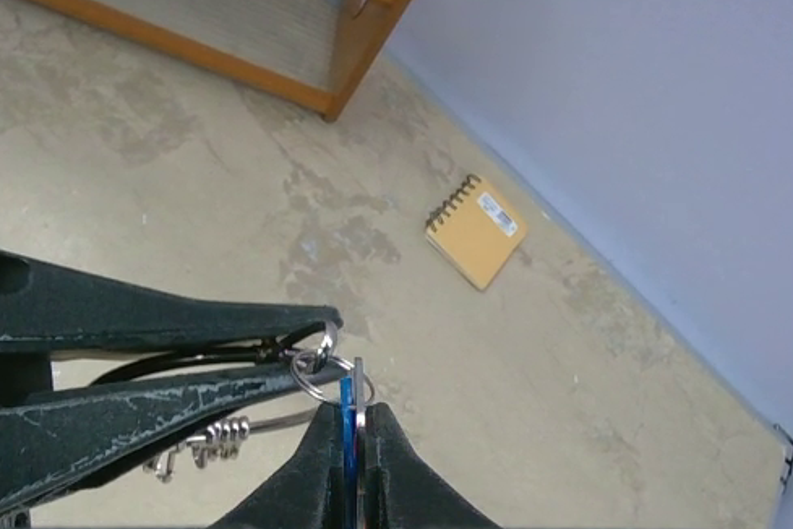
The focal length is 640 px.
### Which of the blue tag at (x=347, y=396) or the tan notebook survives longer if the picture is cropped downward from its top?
the blue tag

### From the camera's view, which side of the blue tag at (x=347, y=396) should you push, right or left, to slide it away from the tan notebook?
right

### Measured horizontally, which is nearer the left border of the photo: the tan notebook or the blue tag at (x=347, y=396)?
the blue tag

